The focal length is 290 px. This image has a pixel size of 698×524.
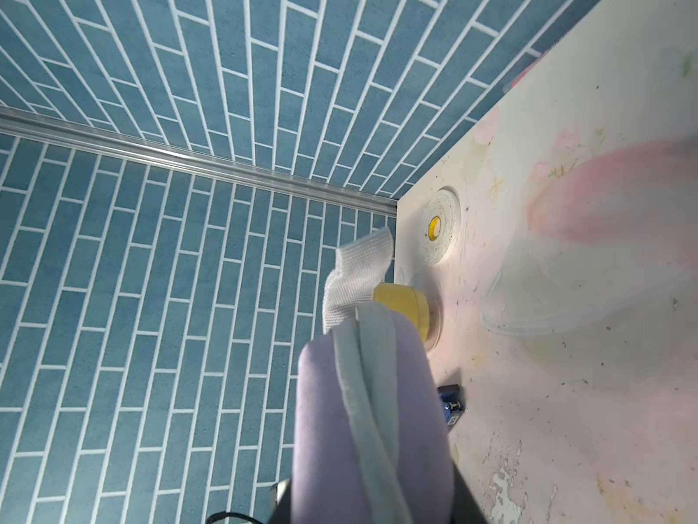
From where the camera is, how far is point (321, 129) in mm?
544

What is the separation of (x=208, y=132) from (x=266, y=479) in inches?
25.20

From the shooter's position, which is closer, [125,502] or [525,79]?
[525,79]

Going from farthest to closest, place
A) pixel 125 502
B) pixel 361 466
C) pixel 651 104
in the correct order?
pixel 125 502 → pixel 651 104 → pixel 361 466

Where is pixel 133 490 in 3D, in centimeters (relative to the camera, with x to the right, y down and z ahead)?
(-37.3, 37.0, 52.7)

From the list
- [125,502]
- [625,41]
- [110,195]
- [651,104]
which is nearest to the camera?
[651,104]

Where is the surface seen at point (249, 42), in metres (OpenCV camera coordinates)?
(-0.129, -0.268, 0.404)

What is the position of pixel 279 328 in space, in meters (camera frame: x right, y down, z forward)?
(-0.149, 0.137, 0.650)

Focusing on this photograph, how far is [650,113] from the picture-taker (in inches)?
9.04

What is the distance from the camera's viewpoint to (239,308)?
635mm

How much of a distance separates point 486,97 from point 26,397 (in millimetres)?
865

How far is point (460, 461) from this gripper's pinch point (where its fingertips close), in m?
0.378

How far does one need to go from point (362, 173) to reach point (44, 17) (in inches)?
19.55

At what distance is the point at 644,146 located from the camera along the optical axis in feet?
0.755

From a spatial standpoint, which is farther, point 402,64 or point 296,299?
point 296,299

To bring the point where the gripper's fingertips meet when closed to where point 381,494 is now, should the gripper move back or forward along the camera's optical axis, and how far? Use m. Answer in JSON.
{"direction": "back", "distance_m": 0.037}

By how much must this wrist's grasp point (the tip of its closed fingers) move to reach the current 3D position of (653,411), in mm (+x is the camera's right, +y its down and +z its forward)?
(216, 48, 104)

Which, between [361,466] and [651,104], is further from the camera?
[651,104]

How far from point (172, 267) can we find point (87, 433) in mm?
292

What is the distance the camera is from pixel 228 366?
0.606 meters

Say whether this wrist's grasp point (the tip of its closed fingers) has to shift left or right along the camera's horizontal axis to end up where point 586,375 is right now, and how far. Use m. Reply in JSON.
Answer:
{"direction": "right", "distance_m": 0.205}

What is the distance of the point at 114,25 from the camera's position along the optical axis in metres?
0.404

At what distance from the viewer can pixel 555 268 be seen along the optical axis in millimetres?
291

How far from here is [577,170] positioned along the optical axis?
0.284m

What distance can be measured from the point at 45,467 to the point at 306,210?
61.7 centimetres

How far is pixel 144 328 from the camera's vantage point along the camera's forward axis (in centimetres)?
58.1

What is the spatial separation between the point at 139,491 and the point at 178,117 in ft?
2.023
